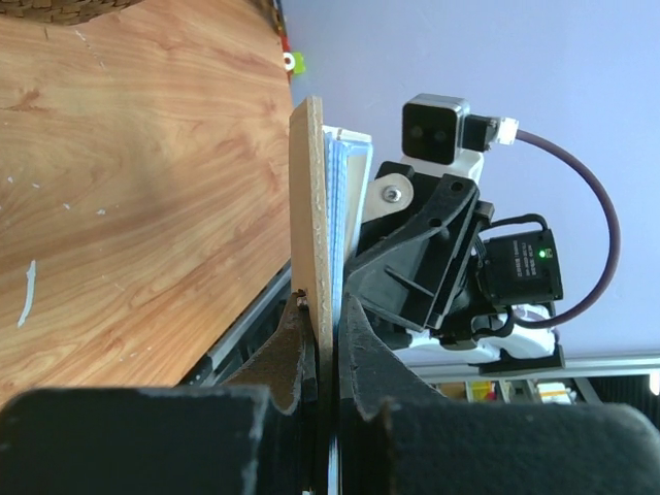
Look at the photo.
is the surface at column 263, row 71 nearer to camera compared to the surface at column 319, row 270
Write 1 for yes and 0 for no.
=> 0
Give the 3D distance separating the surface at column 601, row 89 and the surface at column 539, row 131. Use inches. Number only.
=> 4
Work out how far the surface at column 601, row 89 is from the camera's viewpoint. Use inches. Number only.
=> 26
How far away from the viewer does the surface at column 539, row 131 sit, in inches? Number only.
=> 27
